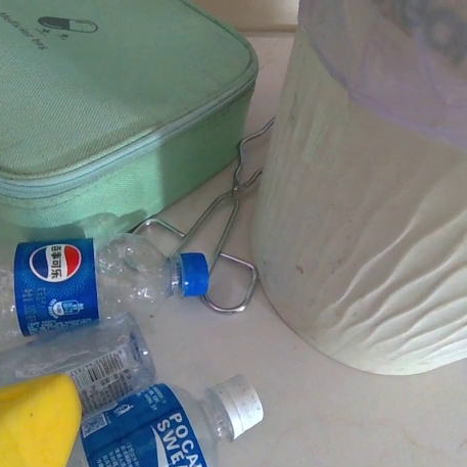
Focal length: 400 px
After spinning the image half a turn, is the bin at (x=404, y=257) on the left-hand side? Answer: yes
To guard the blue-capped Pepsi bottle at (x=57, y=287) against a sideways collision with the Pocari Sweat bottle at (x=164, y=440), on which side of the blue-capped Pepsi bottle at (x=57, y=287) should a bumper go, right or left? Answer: right
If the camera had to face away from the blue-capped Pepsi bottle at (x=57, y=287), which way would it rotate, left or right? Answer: right
